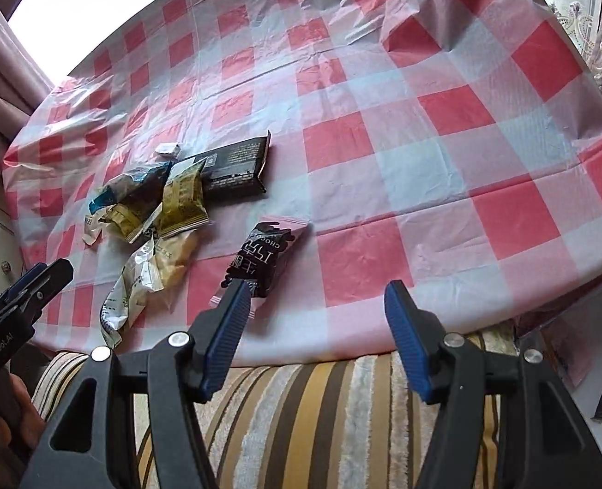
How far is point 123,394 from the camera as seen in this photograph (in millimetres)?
64

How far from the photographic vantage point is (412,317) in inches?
3.58

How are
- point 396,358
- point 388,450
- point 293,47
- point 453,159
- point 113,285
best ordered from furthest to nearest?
point 293,47, point 113,285, point 453,159, point 396,358, point 388,450

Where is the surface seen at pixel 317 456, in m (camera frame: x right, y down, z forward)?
(0.005, 0.093, 0.098)

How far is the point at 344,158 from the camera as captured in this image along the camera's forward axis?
0.22 m

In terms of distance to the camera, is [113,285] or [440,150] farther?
[113,285]

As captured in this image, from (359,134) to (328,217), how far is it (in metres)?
0.08

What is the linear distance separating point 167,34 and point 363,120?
17.99 inches

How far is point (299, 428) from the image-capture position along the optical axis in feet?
0.36

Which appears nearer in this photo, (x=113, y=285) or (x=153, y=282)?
(x=153, y=282)

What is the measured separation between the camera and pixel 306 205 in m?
0.21

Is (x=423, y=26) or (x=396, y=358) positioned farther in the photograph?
(x=423, y=26)

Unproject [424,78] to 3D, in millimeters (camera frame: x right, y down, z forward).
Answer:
(120, -160, 223)

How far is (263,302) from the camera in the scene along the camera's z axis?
0.630 feet

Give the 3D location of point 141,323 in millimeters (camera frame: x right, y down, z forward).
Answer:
(-145, 76, 225)

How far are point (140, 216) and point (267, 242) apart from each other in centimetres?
16.4

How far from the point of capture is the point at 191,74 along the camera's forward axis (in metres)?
0.38

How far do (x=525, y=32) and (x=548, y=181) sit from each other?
0.14m

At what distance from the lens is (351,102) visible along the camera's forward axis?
0.24 metres

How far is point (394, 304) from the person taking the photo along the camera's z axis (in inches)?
4.14

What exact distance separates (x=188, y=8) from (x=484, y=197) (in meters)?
0.57

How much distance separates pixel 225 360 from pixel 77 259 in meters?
0.38

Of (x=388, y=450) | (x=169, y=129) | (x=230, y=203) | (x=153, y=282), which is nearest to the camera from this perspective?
(x=388, y=450)
